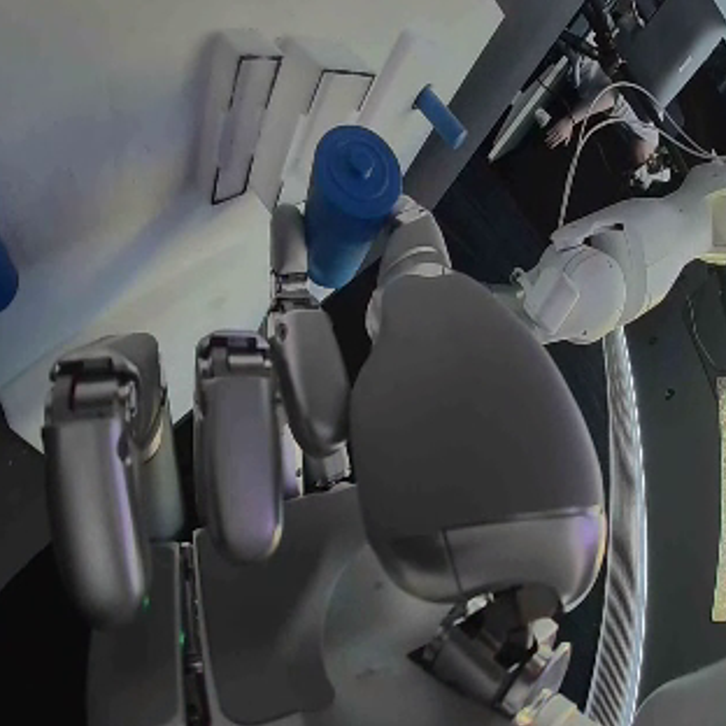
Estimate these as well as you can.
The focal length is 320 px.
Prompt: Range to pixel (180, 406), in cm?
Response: Around 28.6 centimeters

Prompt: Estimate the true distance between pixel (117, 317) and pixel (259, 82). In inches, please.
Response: Around 4.4 inches

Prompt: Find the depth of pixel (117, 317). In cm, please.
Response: Around 12.4 centimeters

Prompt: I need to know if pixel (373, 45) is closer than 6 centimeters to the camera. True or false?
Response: False

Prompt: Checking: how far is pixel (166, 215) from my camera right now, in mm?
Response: Around 109 millimeters

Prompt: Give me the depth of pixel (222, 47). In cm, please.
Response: Around 7.0 centimeters

